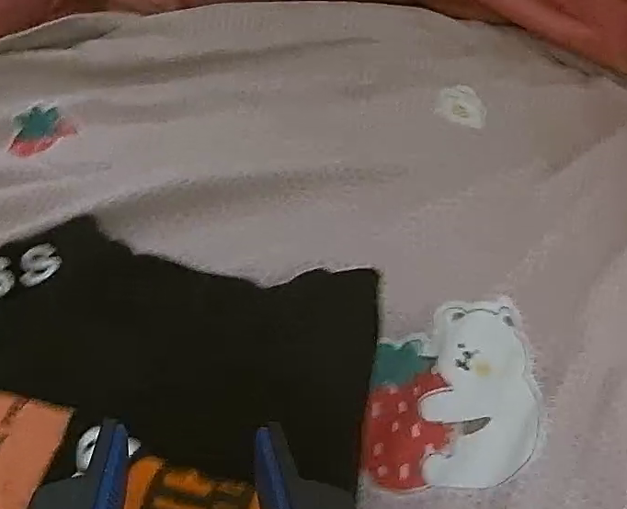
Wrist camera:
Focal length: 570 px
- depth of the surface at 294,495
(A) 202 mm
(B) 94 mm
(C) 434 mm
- (B)
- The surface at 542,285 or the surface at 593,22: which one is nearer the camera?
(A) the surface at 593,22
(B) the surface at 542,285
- (B)
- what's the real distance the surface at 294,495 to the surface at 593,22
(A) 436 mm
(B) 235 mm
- (A)
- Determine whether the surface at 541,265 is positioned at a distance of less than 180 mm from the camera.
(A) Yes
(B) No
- (B)
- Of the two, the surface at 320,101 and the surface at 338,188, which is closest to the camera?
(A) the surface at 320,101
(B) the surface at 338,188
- (B)
